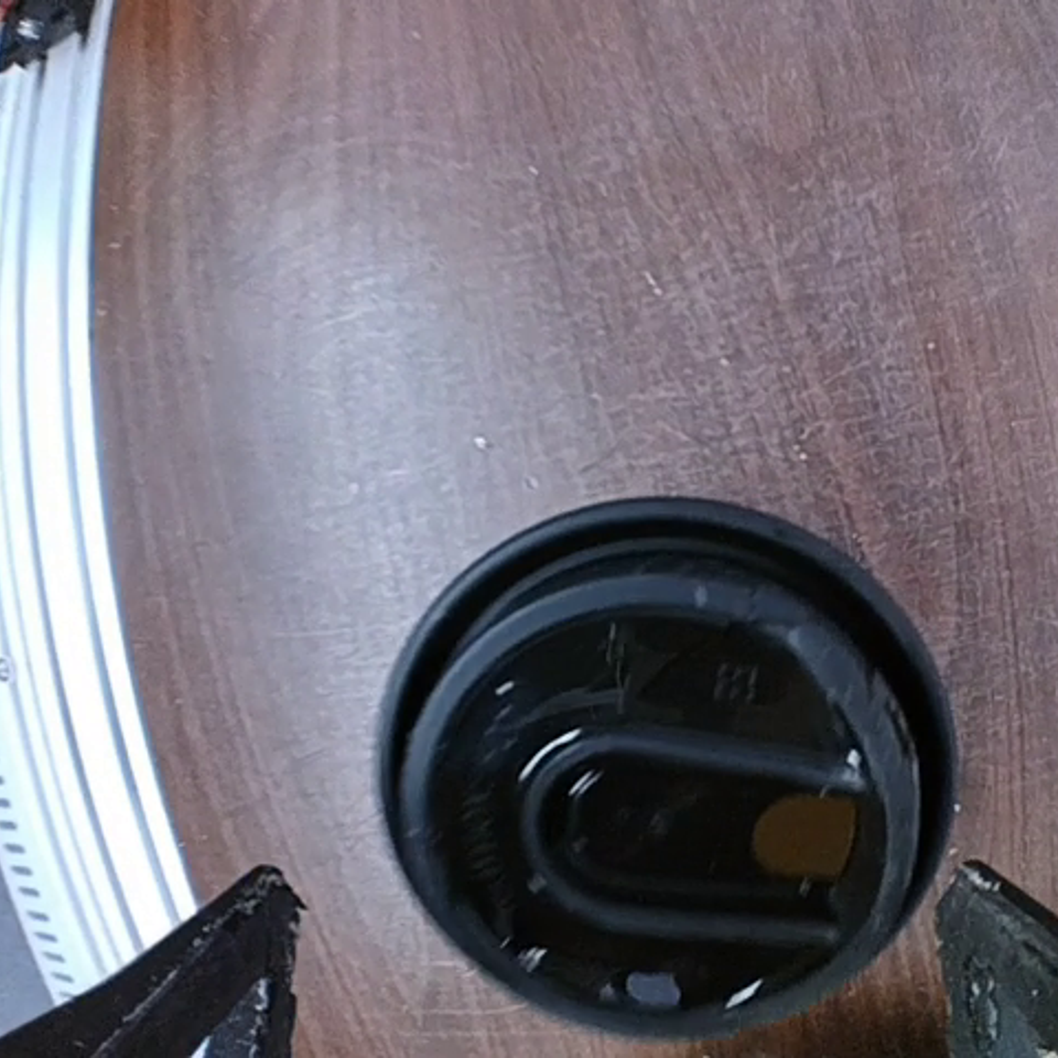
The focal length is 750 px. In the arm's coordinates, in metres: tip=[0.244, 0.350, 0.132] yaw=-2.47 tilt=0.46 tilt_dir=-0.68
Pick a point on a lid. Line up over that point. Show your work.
Lid: pixel (668, 743)
Spot straight below the gripper: (621, 920)
Gap right in the image ~ 0.007 m
Gap up in the image ~ 0.026 m
Image right, in the arm's axes = (cos(yaw), sin(yaw)) = (cos(-2.47), sin(-2.47)) = (-0.783, -0.622)
Image up, in the arm's axes = (-sin(yaw), cos(yaw)) = (0.622, -0.783)
Move = gap right * image right + gap up * image up = 0.007 * (-0.783, -0.622) + 0.026 * (0.622, -0.783) = (0.011, -0.025) m
Target = tip + move = (0.244, 0.350) + (0.011, -0.025) = (0.255, 0.325) m
Length of the move = sqrt(0.011**2 + (-0.025)**2) = 0.027 m
Lined up before the move (within 0.02 m)? 0.027 >= 0.02, so no
